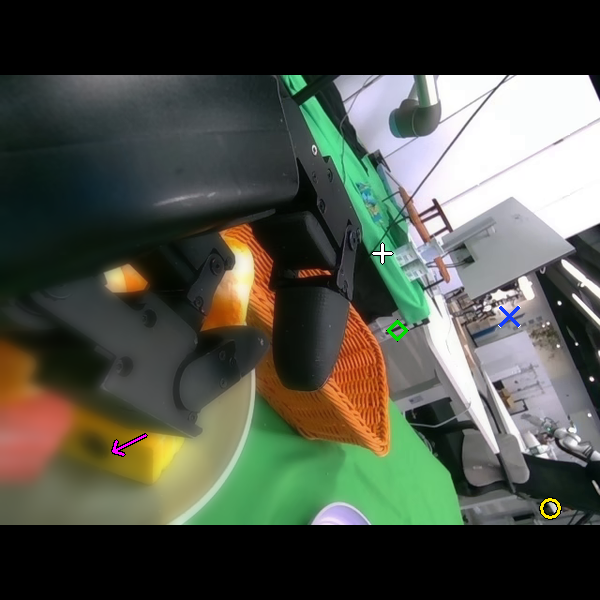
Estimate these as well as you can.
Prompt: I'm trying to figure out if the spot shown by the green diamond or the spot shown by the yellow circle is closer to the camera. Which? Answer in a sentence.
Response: The spot shown by the green diamond is nearer.

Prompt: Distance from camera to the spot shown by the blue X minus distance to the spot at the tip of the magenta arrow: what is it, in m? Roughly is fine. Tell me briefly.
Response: by 4.5m

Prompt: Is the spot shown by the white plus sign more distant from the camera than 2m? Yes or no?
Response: no

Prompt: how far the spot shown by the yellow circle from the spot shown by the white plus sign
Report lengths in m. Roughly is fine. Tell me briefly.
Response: Best guess: 2.3m.

